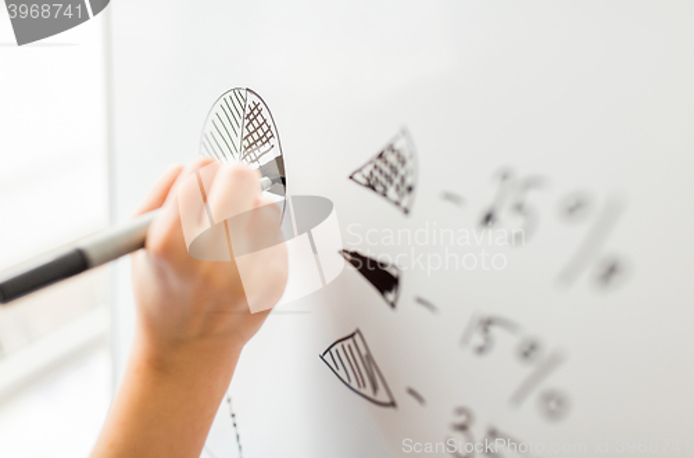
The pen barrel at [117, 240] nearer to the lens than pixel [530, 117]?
No.

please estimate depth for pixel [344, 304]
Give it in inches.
9.9 in.

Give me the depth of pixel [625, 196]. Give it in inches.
6.5 in.

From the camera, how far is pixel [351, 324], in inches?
9.9 in.

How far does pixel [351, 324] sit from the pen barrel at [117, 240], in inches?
4.9 in.

